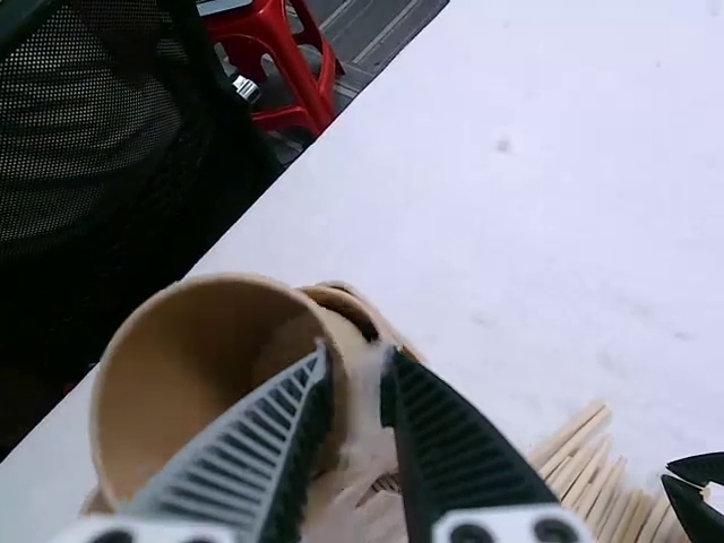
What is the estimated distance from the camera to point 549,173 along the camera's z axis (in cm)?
39.9

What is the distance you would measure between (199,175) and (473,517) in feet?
2.488

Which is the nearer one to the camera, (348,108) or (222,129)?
(348,108)

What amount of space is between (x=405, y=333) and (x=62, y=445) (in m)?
0.294

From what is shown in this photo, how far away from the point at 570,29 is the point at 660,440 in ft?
1.159

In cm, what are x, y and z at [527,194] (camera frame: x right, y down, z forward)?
(12.9, -6.0, 39.6)

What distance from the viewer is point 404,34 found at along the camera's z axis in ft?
5.337

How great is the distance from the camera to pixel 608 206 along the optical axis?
373mm

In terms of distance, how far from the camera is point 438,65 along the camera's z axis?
1.598ft

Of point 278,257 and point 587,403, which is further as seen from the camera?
point 278,257

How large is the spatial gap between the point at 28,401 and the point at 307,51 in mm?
1236

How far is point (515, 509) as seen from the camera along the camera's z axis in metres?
0.082

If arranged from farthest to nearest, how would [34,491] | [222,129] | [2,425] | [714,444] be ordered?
[2,425], [222,129], [34,491], [714,444]

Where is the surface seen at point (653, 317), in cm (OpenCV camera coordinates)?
(18.9, 3.0, 33.1)

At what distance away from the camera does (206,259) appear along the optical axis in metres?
0.462

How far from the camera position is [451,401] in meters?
0.111

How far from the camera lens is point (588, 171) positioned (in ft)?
1.279

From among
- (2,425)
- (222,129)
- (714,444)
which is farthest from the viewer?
(2,425)

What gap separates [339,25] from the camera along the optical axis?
5.726ft

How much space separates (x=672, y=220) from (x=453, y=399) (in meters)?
0.319

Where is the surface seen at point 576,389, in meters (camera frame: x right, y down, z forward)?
(0.136, 0.075, 0.325)

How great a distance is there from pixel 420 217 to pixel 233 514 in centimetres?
34.9
